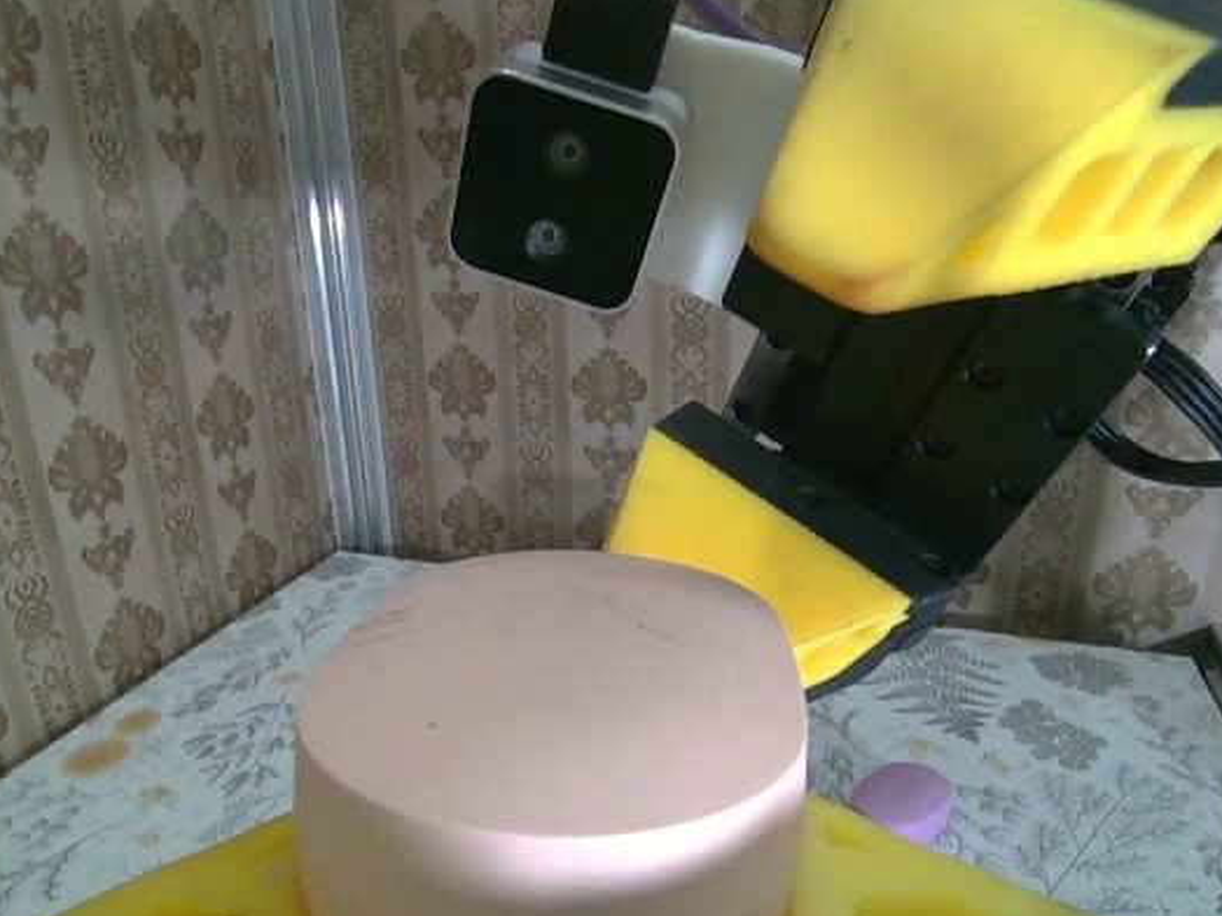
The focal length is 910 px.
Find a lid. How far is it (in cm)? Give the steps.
Position in the image: (552, 744)
Edges: (297, 752), (804, 752)
Size in the image = 804 - 297 = 507 px
True size ~ 3.5 cm
Distance from the camera = focal length * true size / size in the image = 910 * 3.5 / 507 = 6.3 cm
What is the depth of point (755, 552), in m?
0.155
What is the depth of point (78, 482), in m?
0.617
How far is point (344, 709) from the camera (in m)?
0.067
